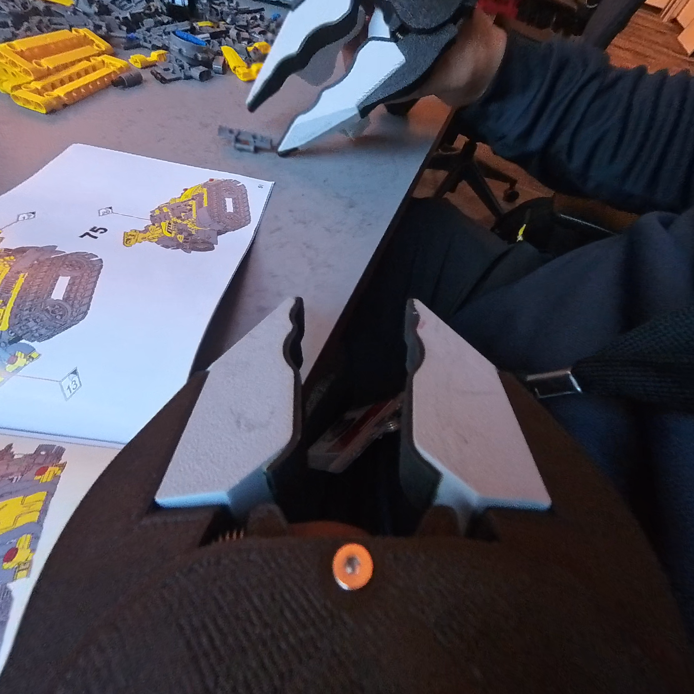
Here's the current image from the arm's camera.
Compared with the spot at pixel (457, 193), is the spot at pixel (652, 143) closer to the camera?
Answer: Yes.
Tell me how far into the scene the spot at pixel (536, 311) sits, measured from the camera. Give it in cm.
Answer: 19.3 cm.
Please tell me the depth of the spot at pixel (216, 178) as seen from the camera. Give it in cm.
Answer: 21.8 cm.
